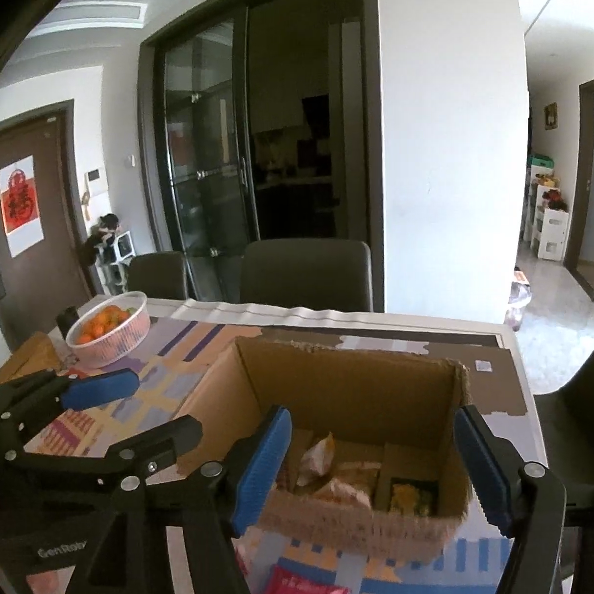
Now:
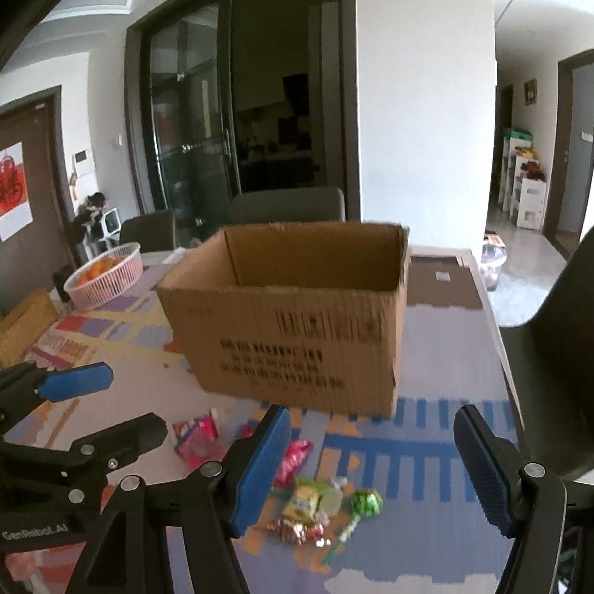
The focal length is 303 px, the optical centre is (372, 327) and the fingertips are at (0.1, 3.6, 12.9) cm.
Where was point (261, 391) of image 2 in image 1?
[291, 527]
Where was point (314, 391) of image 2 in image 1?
[349, 532]
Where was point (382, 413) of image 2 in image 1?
[422, 558]
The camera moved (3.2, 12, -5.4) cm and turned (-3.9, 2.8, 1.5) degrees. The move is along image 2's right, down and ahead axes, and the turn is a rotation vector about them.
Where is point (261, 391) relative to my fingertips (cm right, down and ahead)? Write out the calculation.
Same point in image 1: (291, 527)
Lens distortion: too large to triangulate
Estimated depth ≈ 29.8 cm
Right of the camera ≈ -11.6 cm
Down from the camera ≈ 6.8 cm
From the fingertips = (right, down, depth) − fingertips = (-11.6, 6.8, 29.8) − (0.1, 3.6, 12.9) = (-11.7, 3.2, 16.9) cm
Between the fingers? no
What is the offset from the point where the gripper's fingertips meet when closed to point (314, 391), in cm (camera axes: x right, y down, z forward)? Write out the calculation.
Same point in image 1: (349, 532)
Lens distortion: too large to triangulate
Estimated depth ≈ 28.1 cm
Right of the camera ≈ -5.6 cm
Down from the camera ≈ 6.2 cm
From the fingertips = (right, down, depth) − fingertips = (-5.6, 6.2, 28.1) − (0.1, 3.6, 12.9) = (-5.7, 2.6, 15.2) cm
Between the fingers? no
